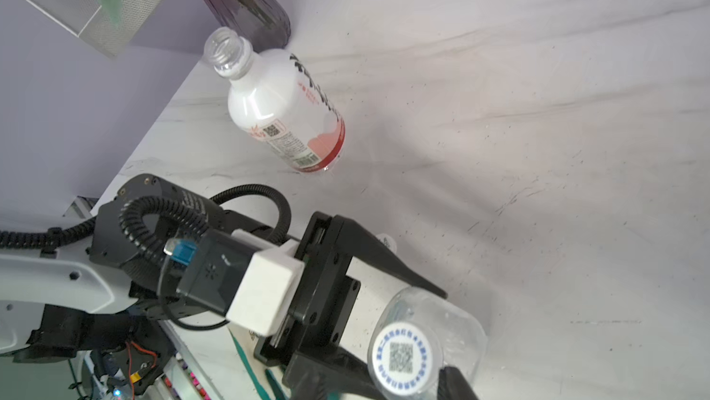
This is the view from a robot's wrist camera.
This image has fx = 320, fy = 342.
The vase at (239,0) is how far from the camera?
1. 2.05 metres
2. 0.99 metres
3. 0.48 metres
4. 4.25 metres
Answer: 3
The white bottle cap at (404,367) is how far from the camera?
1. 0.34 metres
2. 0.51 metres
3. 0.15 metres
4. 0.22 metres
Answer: 3
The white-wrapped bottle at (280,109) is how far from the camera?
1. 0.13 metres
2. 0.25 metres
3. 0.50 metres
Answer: 2
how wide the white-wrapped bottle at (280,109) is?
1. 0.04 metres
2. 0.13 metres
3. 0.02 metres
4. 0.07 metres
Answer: 4
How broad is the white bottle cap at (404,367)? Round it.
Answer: 0.03 metres
